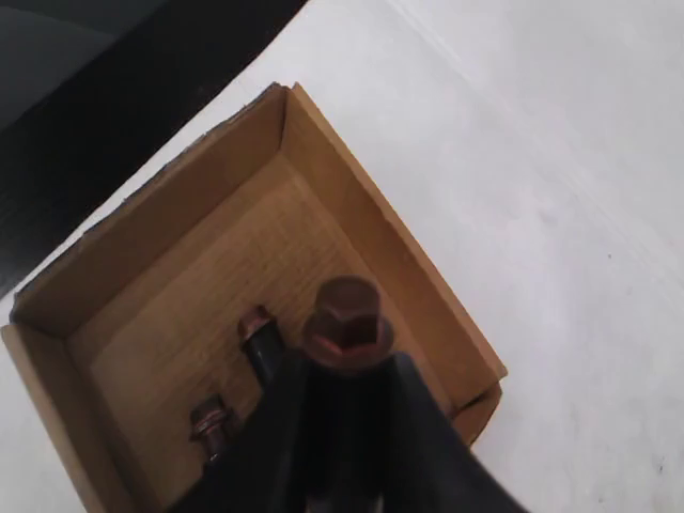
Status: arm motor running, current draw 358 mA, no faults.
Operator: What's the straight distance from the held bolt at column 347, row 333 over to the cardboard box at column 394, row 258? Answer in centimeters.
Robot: Approx. 12.9 cm.
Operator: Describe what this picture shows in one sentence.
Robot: A gripper holds a dark bolt with a reddish-brown head above an open cardboard box on a whitish surface, with more bolts lying inside the box.
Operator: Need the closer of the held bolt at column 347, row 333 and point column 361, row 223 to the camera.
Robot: The held bolt at column 347, row 333.
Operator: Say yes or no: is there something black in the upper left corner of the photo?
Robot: Yes, there is.
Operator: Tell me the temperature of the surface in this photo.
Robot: I can't tell its temperature from a photo.
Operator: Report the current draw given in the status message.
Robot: 358 mA
